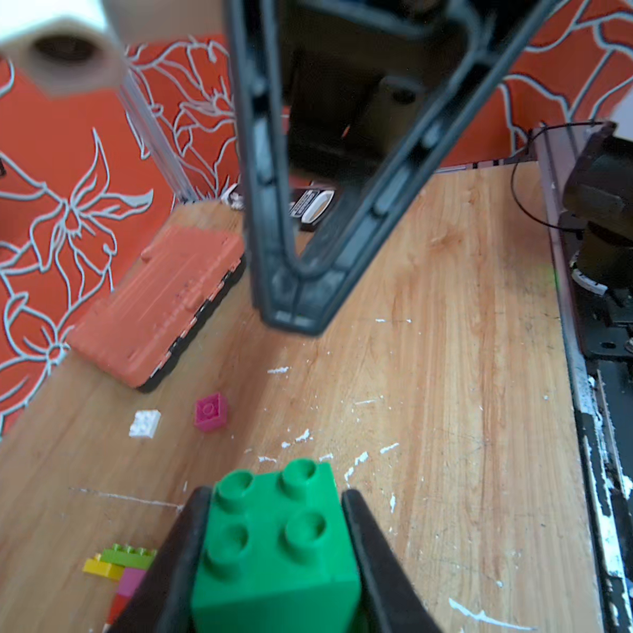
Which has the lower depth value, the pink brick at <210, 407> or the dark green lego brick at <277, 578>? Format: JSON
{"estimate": "dark green lego brick"}
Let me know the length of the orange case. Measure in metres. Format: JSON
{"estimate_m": 0.264}
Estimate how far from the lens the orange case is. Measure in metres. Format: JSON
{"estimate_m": 0.512}
